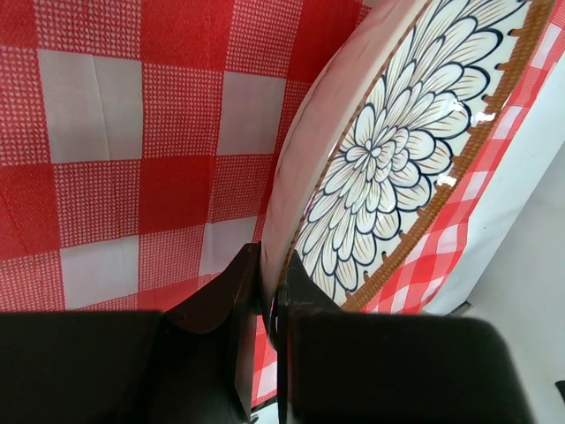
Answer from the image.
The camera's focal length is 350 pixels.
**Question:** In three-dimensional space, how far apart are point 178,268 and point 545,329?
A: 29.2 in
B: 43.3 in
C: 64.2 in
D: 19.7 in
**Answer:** A

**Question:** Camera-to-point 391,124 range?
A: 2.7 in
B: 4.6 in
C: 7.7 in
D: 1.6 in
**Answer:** C

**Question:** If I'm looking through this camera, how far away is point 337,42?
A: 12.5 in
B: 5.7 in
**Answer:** B

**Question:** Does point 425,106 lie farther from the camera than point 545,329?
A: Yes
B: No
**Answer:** B

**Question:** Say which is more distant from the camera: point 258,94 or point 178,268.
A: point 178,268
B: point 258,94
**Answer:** A

